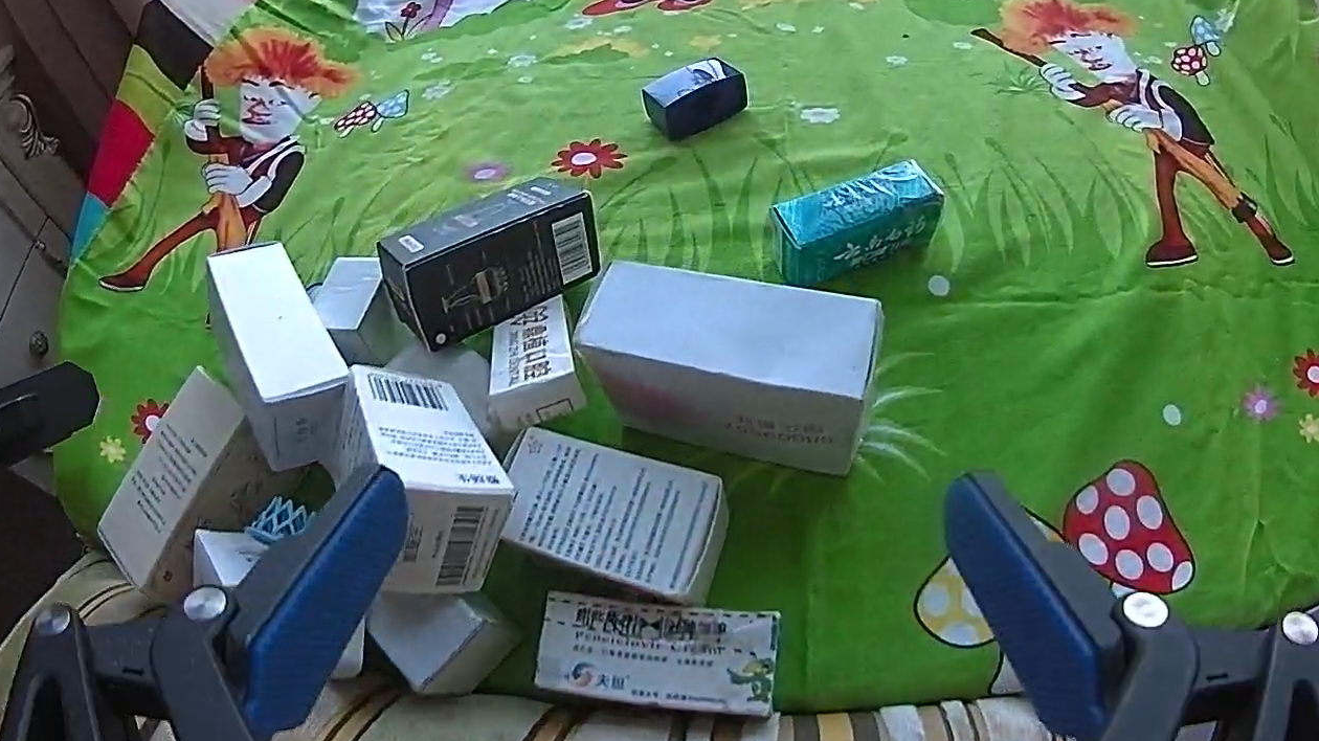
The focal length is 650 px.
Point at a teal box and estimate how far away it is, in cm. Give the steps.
Location: (857, 217)
Endpoints: (844, 182), (871, 261)
Span in pixels = √((871 − 844)² + (261 − 182)²) = 83 px
Real span ≈ 3.4 cm
Depth = focal length × real span / span in pixels = 650 × 3.4 / 83 = 26.6 cm
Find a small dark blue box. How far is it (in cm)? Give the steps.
Location: (695, 98)
Endpoints: (649, 118), (743, 76)
Span in pixels = √((743 − 649)² + (118 − 76)²) = 103 px
Real span ≈ 5.5 cm
Depth = focal length × real span / span in pixels = 650 × 5.5 / 103 = 34.7 cm
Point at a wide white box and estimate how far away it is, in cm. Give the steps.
Location: (731, 364)
Endpoints: (573, 343), (867, 389)
Span in pixels = √((867 − 573)² + (389 − 343)²) = 298 px
Real span ≈ 8.6 cm
Depth = focal length × real span / span in pixels = 650 × 8.6 / 298 = 18.8 cm
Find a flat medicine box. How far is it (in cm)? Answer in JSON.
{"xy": [656, 651], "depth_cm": 16.9}
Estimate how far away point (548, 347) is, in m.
0.219
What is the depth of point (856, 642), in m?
0.182
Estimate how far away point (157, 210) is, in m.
0.334
